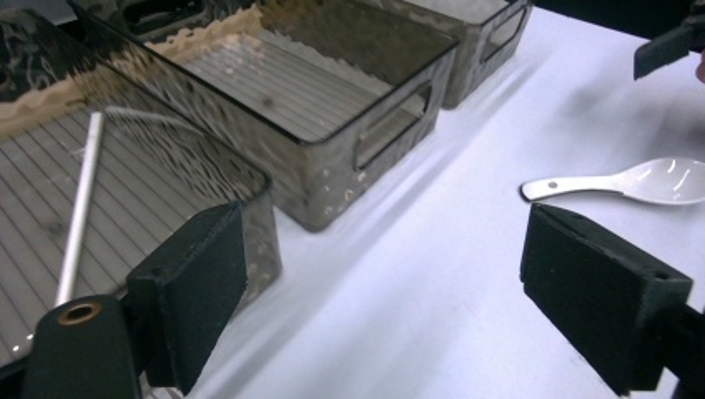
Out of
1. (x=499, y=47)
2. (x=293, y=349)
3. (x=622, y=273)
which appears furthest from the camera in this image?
(x=499, y=47)

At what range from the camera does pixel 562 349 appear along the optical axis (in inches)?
7.64

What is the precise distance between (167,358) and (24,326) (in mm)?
189

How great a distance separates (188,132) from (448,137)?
19.9cm

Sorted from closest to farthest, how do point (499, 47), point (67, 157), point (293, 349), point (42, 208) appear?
point (293, 349) < point (42, 208) < point (67, 157) < point (499, 47)

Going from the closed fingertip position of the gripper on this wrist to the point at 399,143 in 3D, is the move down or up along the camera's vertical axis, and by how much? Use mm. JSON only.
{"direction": "up", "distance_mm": 48}

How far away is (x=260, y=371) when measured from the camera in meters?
0.180

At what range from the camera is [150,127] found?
22.9 cm

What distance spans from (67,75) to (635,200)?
45.2 cm

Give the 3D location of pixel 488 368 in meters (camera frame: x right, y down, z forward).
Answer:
(0.070, 0.088, 0.186)

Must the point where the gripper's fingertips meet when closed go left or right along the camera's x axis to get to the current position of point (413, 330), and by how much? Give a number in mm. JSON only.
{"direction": "right", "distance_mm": 23}

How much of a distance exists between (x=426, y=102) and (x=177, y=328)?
0.233 meters

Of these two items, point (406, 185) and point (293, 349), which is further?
point (406, 185)

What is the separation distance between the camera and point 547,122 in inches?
12.55

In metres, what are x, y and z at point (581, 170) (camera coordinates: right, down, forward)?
(0.180, -0.023, 0.283)

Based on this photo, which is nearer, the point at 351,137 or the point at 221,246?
the point at 221,246

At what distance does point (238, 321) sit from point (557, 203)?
229 millimetres

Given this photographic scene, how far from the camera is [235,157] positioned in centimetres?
17.1

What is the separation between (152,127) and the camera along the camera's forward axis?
0.227 meters

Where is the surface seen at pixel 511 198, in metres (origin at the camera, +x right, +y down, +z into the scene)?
(0.115, -0.001, 0.260)

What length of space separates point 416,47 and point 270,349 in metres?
0.234

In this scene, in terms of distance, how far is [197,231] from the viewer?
7.6cm

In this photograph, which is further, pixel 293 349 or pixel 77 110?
pixel 77 110

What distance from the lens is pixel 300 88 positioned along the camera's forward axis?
33.3cm

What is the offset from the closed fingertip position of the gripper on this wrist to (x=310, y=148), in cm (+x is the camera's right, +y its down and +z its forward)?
(-3.0, -3.2, 6.3)

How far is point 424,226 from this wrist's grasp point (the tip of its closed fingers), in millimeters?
134

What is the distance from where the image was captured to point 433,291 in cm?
21.2
